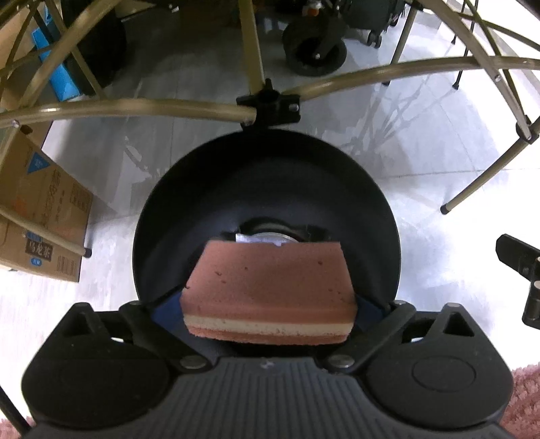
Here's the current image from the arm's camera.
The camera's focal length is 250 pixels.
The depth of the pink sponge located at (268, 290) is 13 cm.
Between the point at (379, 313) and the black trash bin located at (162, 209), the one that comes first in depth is the point at (379, 313).
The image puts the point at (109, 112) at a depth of 14 cm.
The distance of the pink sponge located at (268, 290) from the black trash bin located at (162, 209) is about 14 cm.
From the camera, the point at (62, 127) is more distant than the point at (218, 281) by 47 cm.
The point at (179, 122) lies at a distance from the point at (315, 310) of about 60 cm.
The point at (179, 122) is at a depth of 57 cm.
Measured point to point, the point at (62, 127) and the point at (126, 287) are 64 cm apart.
